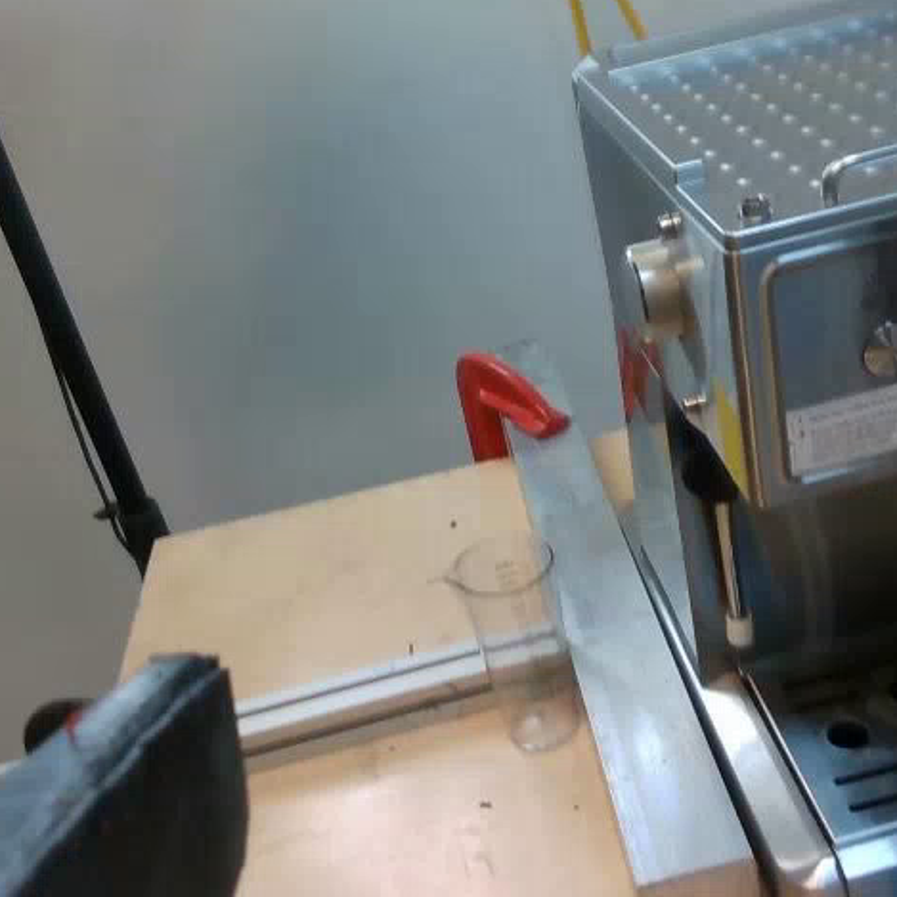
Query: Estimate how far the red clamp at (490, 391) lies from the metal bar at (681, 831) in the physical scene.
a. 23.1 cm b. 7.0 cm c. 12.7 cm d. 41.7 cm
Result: d
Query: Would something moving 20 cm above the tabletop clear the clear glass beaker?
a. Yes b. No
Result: a
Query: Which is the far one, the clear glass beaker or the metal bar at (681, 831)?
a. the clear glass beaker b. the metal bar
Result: a
